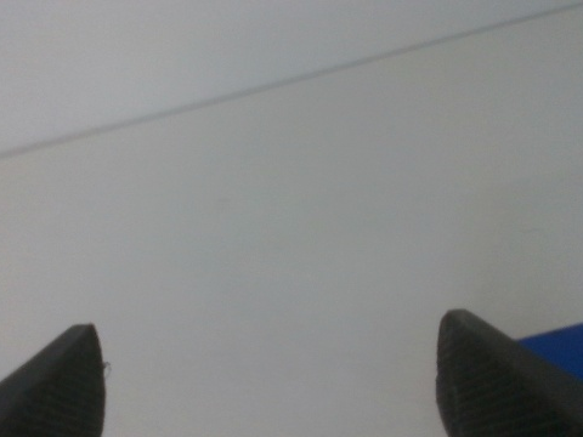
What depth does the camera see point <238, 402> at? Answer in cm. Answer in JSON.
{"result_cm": 45.1}
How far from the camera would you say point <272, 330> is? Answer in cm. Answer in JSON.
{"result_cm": 46.9}
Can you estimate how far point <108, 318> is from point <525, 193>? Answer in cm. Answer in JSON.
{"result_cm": 38.6}
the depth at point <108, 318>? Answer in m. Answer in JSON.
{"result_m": 0.507}
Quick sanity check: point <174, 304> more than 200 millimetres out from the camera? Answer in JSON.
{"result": true}
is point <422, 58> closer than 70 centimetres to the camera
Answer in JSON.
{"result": true}
